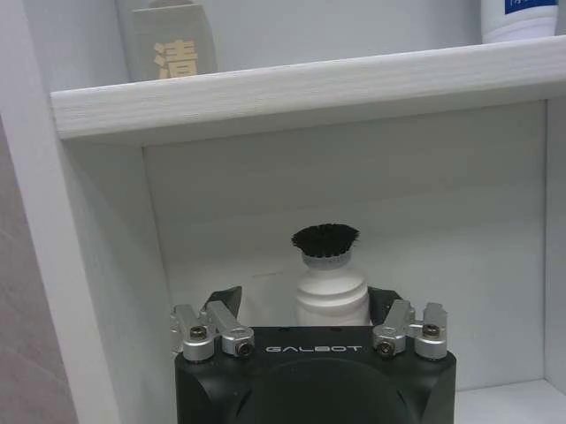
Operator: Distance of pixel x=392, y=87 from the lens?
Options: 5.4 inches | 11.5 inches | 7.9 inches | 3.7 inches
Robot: 5.4 inches
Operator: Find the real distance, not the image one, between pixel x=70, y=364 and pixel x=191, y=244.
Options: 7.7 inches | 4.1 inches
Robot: 4.1 inches
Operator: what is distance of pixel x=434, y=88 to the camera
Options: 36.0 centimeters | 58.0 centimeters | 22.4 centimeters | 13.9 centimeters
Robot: 13.9 centimeters
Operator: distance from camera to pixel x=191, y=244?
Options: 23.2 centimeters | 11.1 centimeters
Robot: 23.2 centimeters
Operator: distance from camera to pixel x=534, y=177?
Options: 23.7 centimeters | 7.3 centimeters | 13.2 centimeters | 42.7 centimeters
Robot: 23.7 centimeters
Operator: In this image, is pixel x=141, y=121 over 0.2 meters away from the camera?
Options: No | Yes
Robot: No
